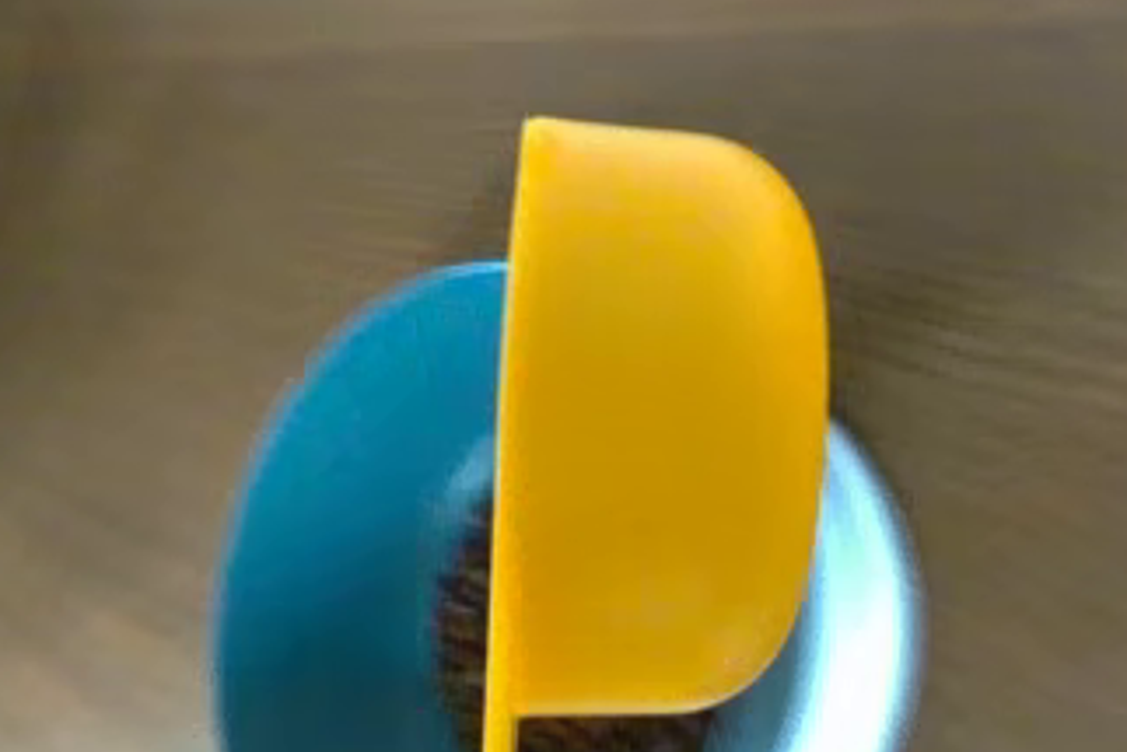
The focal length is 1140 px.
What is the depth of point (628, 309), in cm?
10.3
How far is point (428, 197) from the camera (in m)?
0.456
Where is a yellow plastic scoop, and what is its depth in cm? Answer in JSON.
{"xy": [663, 285], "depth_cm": 10.4}
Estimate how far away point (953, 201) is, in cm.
31.3
